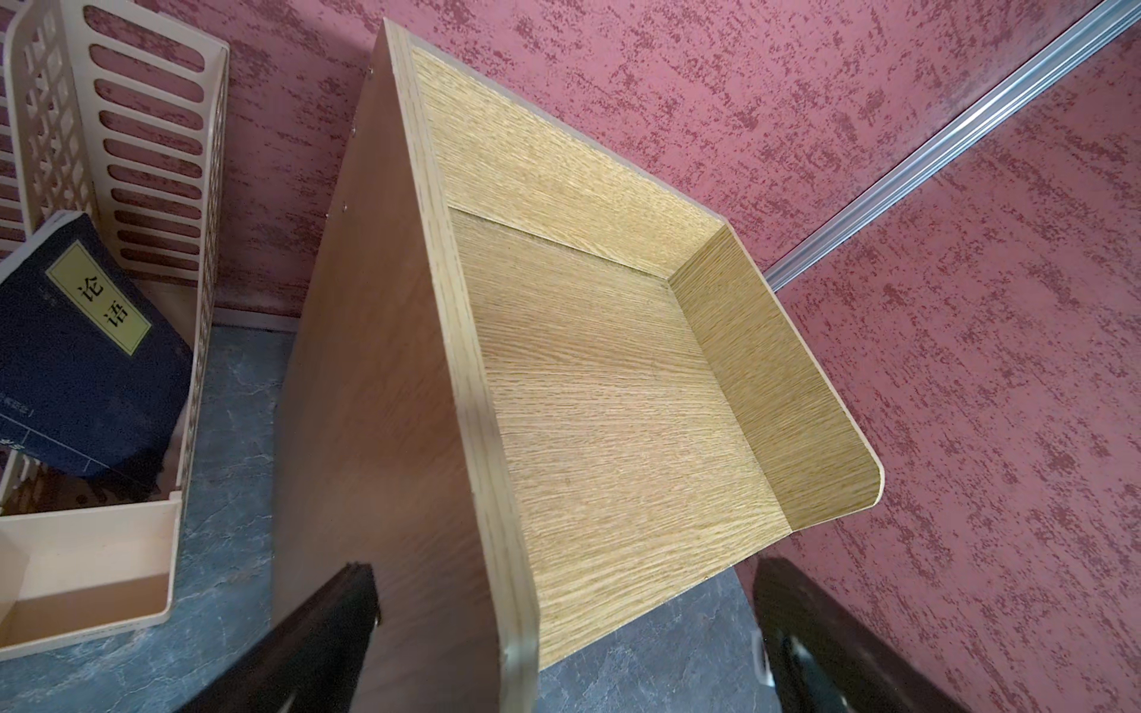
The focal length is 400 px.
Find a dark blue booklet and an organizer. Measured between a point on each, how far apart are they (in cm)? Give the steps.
Dark blue booklet: pixel (93, 355), depth ≈ 29.2 cm
Organizer: pixel (113, 129), depth ≈ 31.1 cm
Gap in the image plane ≈ 16.5 cm
Depth gap = 31.1 - 29.2 = 1.9 cm
Straight-line distance = sqrt(gap in the image plane^2 + depth gap^2) = sqrt(16.5^2 + 1.9^2) = 16.6 cm
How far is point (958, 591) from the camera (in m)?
0.575
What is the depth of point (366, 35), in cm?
31.2
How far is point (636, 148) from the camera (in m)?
0.465
